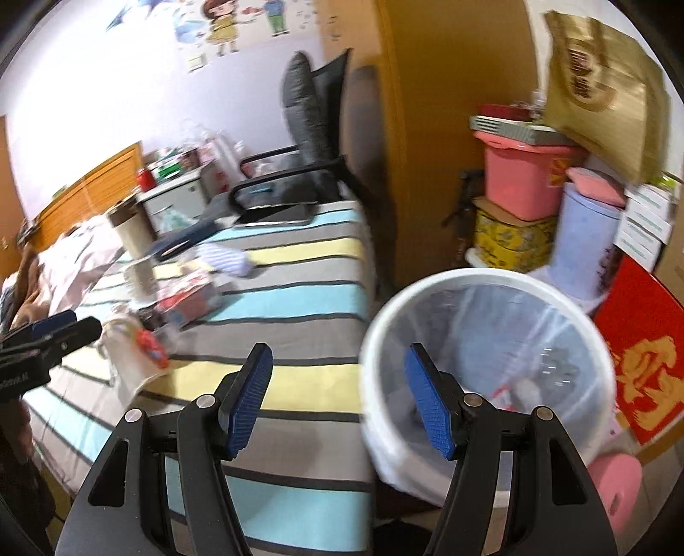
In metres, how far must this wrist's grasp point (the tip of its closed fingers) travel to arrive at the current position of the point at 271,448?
0.093

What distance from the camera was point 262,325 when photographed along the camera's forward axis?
25.2cm

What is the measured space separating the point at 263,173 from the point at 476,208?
3.062 ft

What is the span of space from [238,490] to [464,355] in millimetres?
290

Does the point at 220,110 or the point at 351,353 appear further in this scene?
the point at 220,110

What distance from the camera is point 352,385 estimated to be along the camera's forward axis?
0.188 m

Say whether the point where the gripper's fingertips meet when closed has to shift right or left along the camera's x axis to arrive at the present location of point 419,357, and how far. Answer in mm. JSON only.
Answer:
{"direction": "right", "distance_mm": 32}

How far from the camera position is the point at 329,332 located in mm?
233

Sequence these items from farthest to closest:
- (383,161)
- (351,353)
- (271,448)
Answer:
(383,161) > (351,353) > (271,448)

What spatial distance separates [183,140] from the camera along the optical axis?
3.169 feet

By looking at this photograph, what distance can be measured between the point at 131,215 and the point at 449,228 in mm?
825

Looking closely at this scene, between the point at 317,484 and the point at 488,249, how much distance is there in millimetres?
719

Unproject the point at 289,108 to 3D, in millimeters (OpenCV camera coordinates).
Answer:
(-116, -442, 556)

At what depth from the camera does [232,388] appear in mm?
80

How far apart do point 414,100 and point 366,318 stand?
55.0 cm

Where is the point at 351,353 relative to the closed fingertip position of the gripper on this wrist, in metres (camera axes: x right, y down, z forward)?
(0.012, 0.022, 0.083)

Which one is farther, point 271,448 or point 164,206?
point 164,206

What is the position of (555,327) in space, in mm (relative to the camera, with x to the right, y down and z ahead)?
(238, 48, 206)

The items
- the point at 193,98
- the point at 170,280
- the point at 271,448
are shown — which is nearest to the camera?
the point at 271,448

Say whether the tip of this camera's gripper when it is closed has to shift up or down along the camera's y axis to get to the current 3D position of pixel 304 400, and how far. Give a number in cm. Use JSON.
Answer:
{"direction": "down", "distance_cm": 5.1}

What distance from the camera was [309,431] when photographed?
161mm

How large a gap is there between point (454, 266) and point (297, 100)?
0.671 metres

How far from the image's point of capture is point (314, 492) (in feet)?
0.410

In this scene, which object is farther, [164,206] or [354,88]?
[164,206]

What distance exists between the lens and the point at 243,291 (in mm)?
304

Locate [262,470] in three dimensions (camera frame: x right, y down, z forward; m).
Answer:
(-0.049, 0.126, 0.139)

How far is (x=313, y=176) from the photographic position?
23.75 inches
